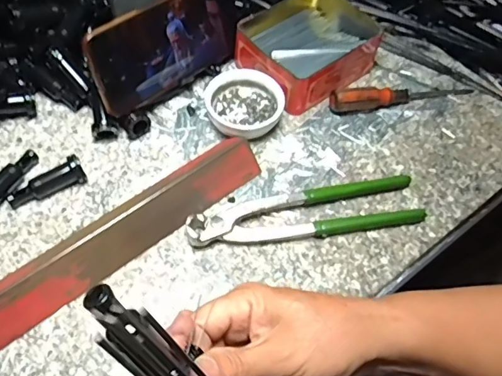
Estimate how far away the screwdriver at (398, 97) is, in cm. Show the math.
Edges: (329, 107), (473, 90)
Actual size across the line of sight: about 14.3 cm
Size in the image = sqrt((473 - 329)^2 + (107 - 90)^2) = 145 px
Focal length: about 490 px
Depth = focal length * actual size / size in the image = 490 * 14.3 / 145 = 48.3 cm
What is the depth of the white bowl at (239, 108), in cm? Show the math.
Edges: (204, 103), (285, 103)
Actual size across the line of sight: about 7.7 cm
Size in the image = 285 - 204 = 81 px
Depth = focal length * actual size / size in the image = 490 * 7.7 / 81 = 46.6 cm
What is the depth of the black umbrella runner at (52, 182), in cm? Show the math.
Edges: (7, 199), (83, 170)
Actual size across the line of sight: about 6.9 cm
Size in the image = sqrt((83 - 7)^2 + (199 - 170)^2) = 81 px
Depth = focal length * actual size / size in the image = 490 * 6.9 / 81 = 41.7 cm
